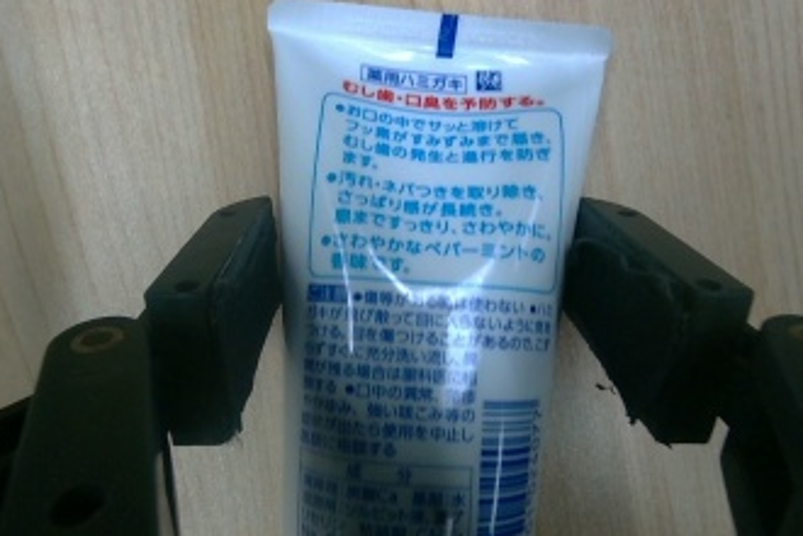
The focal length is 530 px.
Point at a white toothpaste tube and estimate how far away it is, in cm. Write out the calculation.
Pixel: (436, 103)
Edge pixels: (285, 266), (563, 266)
Size in the image = 563 - 285 = 278 px
True size ≈ 4.5 cm
Depth = focal length · true size / size in the image = 530 · 4.5 / 278 = 8.6 cm
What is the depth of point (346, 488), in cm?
8.3
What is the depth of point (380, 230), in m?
0.083
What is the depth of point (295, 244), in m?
0.086
